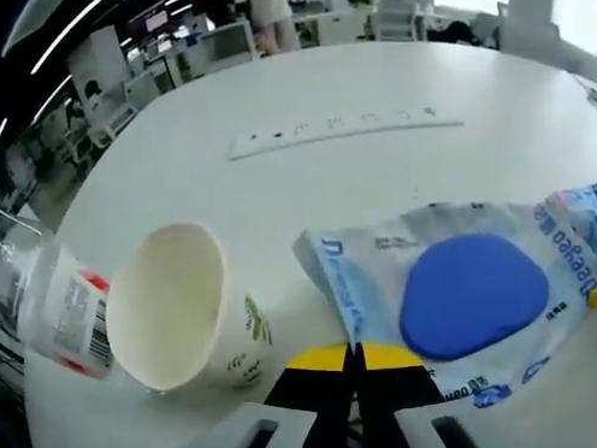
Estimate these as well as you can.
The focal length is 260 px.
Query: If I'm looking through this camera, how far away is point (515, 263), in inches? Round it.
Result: 5 inches
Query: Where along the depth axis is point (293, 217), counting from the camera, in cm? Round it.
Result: 21 centimeters
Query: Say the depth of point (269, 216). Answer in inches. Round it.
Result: 9 inches
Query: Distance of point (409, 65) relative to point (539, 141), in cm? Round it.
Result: 33 centimeters
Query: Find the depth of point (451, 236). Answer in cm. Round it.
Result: 15 centimeters
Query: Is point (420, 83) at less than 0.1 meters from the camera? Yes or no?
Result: No
